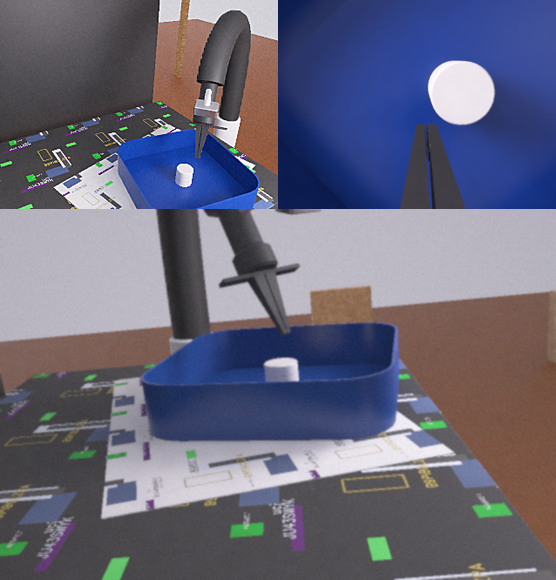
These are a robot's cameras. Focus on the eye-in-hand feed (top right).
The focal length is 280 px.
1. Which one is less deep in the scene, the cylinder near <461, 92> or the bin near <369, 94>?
the cylinder
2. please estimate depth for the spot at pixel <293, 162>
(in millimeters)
around 231 mm
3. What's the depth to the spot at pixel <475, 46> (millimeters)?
around 226 mm
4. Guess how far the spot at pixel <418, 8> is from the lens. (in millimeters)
around 221 mm
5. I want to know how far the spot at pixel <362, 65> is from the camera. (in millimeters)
around 229 mm
